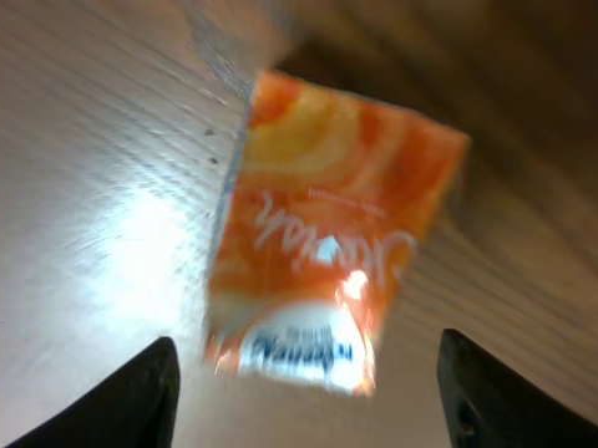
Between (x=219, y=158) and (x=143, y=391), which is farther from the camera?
(x=219, y=158)

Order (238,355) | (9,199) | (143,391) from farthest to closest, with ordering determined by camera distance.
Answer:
(9,199) > (238,355) > (143,391)

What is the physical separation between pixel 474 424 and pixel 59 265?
128 millimetres

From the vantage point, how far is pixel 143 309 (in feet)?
0.455

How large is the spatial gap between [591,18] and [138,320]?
16.5cm

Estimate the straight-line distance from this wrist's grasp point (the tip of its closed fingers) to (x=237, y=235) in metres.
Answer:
0.035

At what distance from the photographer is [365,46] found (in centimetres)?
10.9

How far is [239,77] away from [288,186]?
0.038m

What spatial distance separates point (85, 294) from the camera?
136 millimetres

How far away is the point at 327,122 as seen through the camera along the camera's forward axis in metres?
0.090

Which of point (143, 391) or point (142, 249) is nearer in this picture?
point (143, 391)

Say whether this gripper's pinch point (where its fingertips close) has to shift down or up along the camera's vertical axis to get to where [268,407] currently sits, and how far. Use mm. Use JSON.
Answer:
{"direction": "down", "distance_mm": 36}

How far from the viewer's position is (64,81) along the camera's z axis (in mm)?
112

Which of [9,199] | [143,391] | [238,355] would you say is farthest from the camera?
[9,199]

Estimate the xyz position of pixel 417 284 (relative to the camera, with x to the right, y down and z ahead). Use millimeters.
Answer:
(40, 20, 137)

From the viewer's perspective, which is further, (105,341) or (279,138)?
(105,341)

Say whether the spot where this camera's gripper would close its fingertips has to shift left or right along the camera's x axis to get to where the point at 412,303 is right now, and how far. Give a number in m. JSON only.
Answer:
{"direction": "right", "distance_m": 0.039}

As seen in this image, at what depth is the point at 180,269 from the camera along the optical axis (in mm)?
133

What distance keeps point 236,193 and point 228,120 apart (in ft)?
0.097

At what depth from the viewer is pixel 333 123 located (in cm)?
9.0

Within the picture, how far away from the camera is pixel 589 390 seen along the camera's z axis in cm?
15.5

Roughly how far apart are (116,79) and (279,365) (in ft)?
0.292

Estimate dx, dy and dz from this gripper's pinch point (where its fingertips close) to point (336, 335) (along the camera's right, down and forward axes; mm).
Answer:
(9, -7, 6)

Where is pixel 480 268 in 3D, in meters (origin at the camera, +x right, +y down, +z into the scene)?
(0.061, 0.015, 0.135)

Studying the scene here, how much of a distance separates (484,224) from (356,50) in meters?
0.067

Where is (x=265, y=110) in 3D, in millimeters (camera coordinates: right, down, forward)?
(-7, -25, 89)

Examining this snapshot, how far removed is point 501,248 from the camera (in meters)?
0.132
